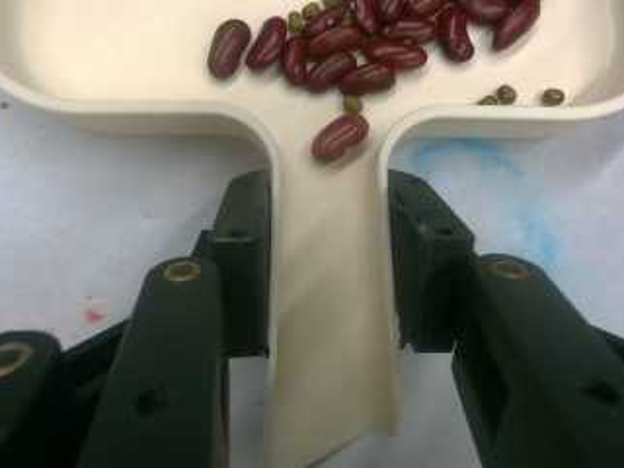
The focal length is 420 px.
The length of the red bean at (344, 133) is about 0.6 inches.
